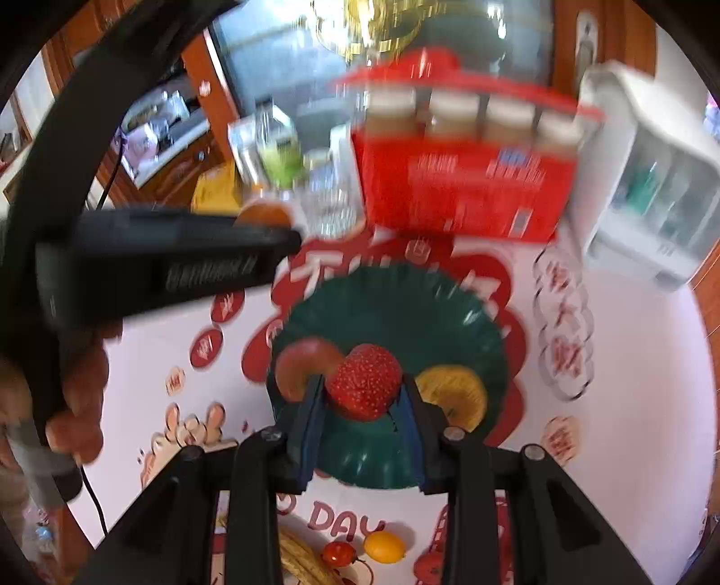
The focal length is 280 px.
**Question:** How much farther off is the pear at (453, 394) than the orange at (264, 213)? Roughly is fine.
**Answer:** 4 cm.

**Question:** Which is the far one, the strawberry at (363, 380) or the kumquat at (384, 546)?
**Answer:** The kumquat.

**Question:** What's the camera's distance to the apple at (298, 364)? Roughly is fine.
**Answer:** 23 cm.

**Question:** What depth would a depth sensor at the camera report for the spot at (556, 202)? Roughly is fine.
**Answer:** 27 cm.

